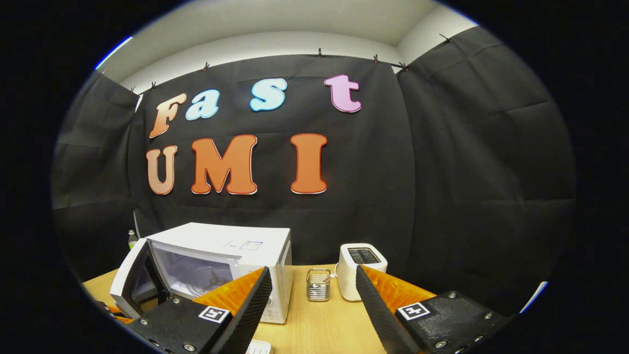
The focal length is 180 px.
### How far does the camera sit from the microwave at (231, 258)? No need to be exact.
0.31m or so.

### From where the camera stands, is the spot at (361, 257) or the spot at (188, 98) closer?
I'd say the spot at (361, 257).

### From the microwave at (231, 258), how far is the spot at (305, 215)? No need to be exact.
roughly 0.44m

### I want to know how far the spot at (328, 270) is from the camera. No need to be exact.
Approximately 0.52m.

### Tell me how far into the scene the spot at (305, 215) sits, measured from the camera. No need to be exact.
0.73m, roughly.

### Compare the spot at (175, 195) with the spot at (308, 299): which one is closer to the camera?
Closer: the spot at (308, 299)

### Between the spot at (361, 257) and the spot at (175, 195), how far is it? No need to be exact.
Around 0.89m.

